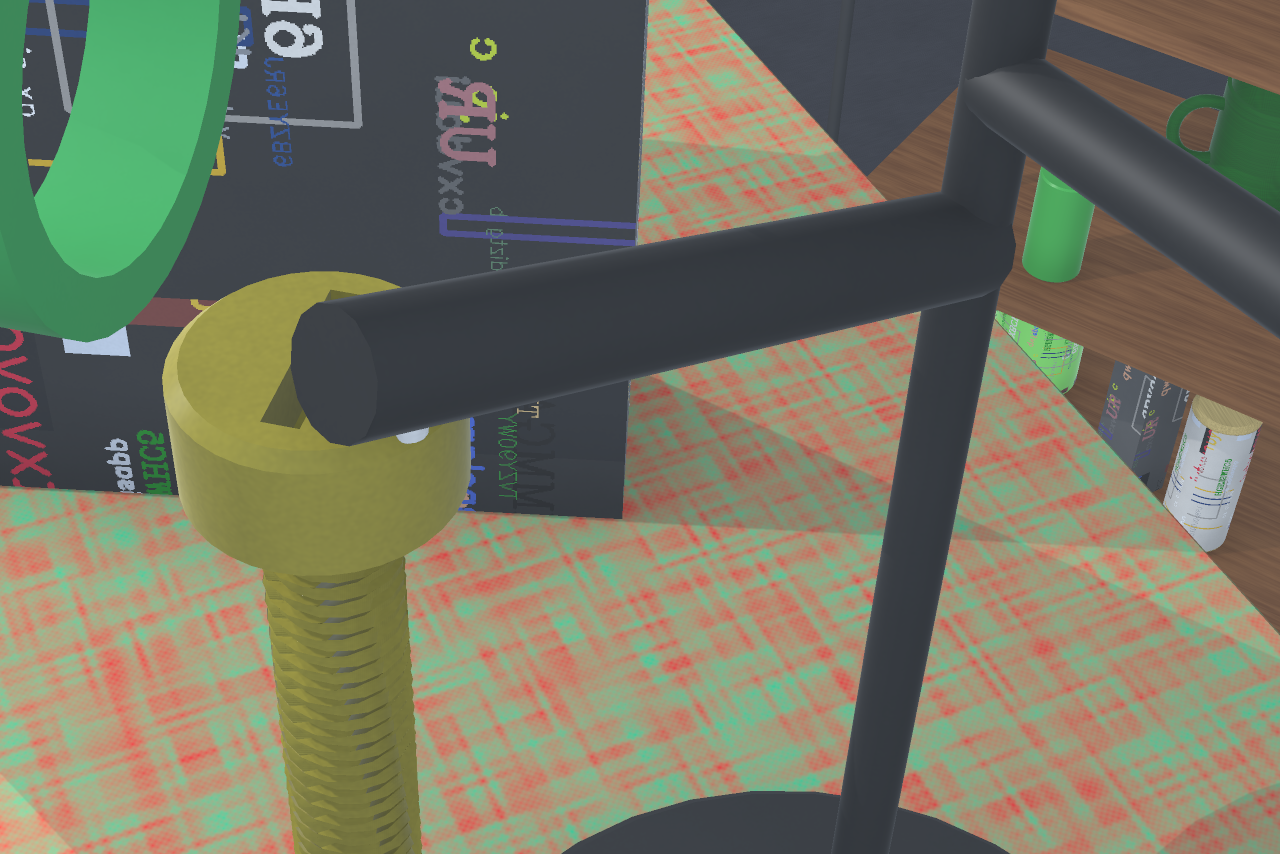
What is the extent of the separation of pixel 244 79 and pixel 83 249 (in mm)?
97

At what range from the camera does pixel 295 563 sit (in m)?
0.211

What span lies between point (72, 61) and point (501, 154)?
0.298 feet

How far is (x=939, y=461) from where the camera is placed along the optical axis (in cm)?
27.7

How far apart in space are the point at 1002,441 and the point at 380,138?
0.193 meters

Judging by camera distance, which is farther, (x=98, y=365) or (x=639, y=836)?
(x=98, y=365)

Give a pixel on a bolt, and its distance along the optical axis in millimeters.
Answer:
(316,529), 207 millimeters

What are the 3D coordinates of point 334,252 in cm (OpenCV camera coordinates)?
(-6.8, -3.9, 47.4)

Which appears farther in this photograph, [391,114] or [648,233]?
[648,233]

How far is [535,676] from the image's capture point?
491 mm

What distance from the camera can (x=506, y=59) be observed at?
438 millimetres

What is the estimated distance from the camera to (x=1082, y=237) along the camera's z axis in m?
1.493

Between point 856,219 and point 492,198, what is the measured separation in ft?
0.761

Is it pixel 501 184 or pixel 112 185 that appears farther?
pixel 501 184

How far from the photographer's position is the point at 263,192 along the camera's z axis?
46.3 centimetres

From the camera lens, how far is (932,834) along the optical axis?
1.460ft

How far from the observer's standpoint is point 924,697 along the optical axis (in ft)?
1.609

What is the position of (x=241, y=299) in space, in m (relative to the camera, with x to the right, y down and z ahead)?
(-0.041, -0.013, 0.218)
